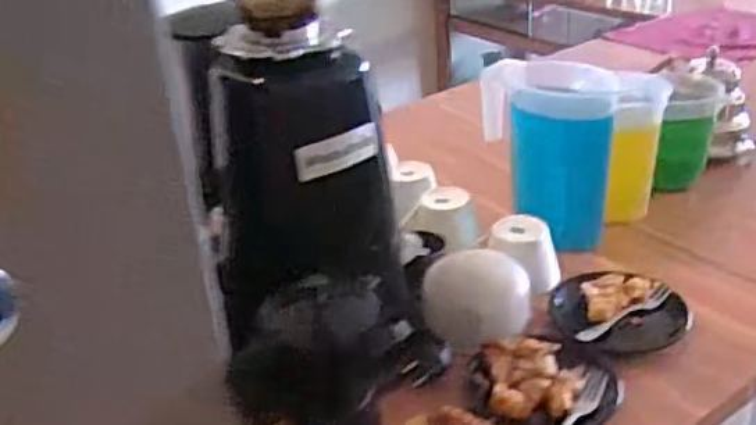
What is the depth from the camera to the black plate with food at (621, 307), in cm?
84.9
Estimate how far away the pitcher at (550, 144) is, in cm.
98.5
